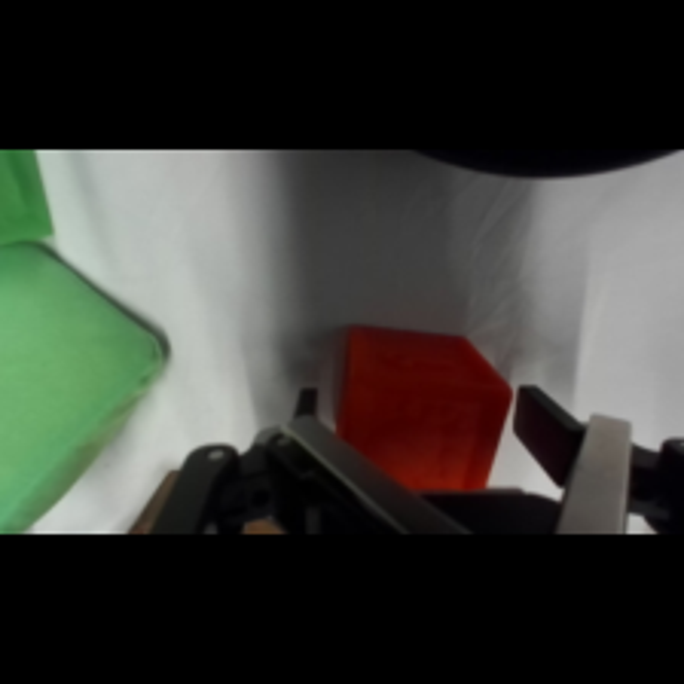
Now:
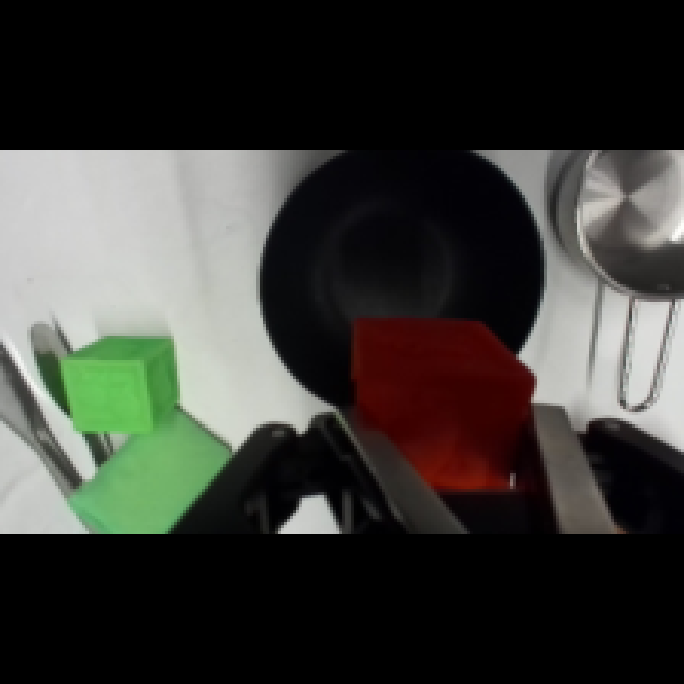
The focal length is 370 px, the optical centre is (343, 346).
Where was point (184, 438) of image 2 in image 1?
[56, 308]
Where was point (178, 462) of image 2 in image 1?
[37, 354]
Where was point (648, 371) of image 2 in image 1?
out of view
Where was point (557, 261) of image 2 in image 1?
out of view
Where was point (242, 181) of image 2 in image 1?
out of view
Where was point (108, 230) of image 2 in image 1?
out of view
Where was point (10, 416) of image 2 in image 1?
out of view
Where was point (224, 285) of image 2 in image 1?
out of view
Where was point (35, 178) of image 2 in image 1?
out of view
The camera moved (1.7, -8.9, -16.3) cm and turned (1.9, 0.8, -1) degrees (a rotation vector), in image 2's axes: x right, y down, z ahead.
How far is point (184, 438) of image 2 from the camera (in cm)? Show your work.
Same point in image 1: (56, 308)
Lens distortion: small
Without the rotation = (56, 308) rotated by (-1.9, -0.8, 1) degrees = (49, 315)
Parallax in x = 49 - 184 = -135 px
Pixels from centre = 49 - 343 = -294 px
Depth = (focal length · move right - pixels from centre · move ahead) / parallax = (370 · 1.7 - (-294) · (-16.3)) / (-135) = (629 - 4792.2) / (-135) = -4163.2 / (-135) = 30.8 cm
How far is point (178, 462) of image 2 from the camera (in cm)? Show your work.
Same point in image 1: (37, 354)
Lens distortion: small
Without the rotation = (37, 354) rotated by (-1.9, -0.8, 1) degrees = (28, 361)
Parallax in x = 28 - 178 = -150 px
Pixels from centre = 28 - 343 = -315 px
Depth = (focal length · move right - pixels from centre · move ahead) / parallax = (370 · 1.7 - (-315) · (-16.3)) / (-150) = (629 - 5134.5) / (-150) = -4505.5 / (-150) = 30.0 cm
